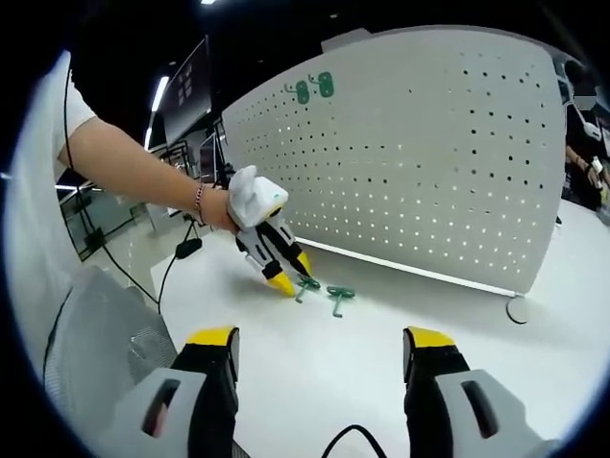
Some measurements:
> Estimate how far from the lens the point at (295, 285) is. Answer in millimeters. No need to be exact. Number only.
344
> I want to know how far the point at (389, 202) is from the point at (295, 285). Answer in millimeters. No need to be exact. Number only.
209
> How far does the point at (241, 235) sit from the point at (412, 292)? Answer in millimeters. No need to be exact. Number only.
273
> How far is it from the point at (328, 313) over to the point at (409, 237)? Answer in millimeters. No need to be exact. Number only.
171
